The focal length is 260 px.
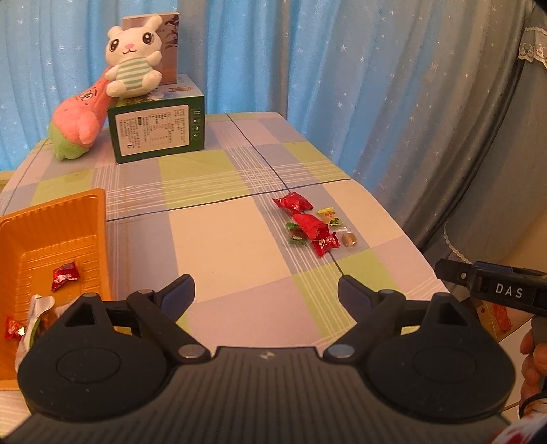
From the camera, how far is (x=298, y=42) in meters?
0.672

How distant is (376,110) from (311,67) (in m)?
0.318

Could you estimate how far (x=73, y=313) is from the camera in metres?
0.067

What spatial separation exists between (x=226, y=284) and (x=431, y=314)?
0.273 m

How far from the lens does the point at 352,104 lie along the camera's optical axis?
2.626 ft

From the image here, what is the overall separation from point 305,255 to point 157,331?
313 mm

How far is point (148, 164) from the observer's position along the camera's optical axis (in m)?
0.482

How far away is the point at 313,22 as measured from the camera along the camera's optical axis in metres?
0.625

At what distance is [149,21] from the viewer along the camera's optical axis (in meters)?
0.384

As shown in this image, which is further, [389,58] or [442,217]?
[442,217]

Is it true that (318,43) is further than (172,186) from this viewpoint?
Yes

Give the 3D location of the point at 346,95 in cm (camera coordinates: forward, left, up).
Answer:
(78.6, -27.7, 41.8)

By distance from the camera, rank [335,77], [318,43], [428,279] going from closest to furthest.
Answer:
[428,279] < [318,43] < [335,77]

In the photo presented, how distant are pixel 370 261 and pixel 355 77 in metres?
0.667

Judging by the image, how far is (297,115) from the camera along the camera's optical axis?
87.9cm

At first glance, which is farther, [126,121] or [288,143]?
[288,143]

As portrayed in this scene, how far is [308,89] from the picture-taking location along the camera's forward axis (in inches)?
32.07

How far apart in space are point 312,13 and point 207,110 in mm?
477

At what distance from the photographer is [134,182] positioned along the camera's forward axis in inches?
17.07

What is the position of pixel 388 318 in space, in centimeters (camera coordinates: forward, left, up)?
(7.3, -4.1, -3.4)

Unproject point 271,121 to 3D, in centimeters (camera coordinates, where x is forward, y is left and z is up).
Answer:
(72.4, -1.3, 28.1)

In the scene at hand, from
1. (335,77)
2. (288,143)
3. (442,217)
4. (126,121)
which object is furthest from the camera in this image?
(442,217)

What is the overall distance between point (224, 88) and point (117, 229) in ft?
2.104
